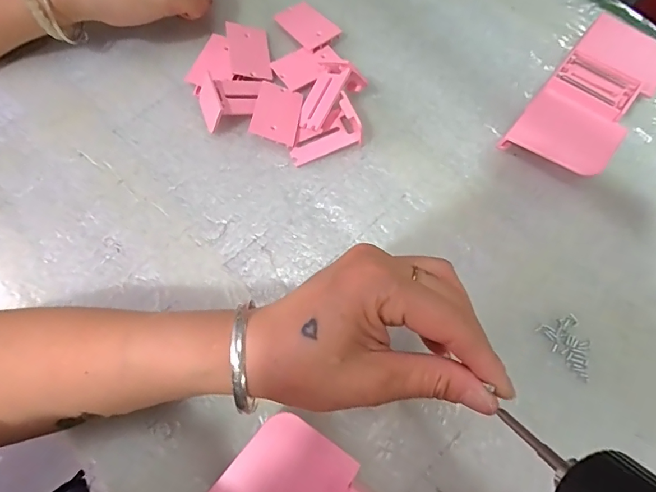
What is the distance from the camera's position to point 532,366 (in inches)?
12.10

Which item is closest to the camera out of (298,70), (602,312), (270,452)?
(270,452)

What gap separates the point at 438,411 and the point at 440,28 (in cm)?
33.2

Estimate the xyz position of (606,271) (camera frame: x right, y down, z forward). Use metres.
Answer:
(0.206, 0.018, 0.334)

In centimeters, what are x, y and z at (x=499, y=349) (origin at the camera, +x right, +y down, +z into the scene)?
(11.8, 7.1, 31.0)

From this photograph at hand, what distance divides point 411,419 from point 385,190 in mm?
166

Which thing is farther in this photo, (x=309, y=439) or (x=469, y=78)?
(x=469, y=78)

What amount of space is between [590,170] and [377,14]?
23.2cm

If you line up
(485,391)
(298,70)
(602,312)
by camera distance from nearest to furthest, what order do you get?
(485,391) < (602,312) < (298,70)

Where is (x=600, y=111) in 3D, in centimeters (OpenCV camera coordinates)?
(21.6, -10.7, 35.2)

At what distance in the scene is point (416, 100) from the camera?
1.240 feet

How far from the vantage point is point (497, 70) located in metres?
0.39

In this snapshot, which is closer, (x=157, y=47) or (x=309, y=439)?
(x=309, y=439)

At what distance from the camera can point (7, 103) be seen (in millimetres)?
357

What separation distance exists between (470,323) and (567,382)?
6.35 inches

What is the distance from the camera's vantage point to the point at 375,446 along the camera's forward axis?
28.5 centimetres

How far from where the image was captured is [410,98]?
1.243 feet

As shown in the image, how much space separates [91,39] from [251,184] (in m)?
0.20

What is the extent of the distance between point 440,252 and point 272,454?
0.18 metres

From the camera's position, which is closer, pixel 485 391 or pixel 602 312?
pixel 485 391

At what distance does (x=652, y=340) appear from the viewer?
1.049ft

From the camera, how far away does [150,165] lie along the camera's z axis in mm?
338

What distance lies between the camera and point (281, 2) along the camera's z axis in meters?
0.41
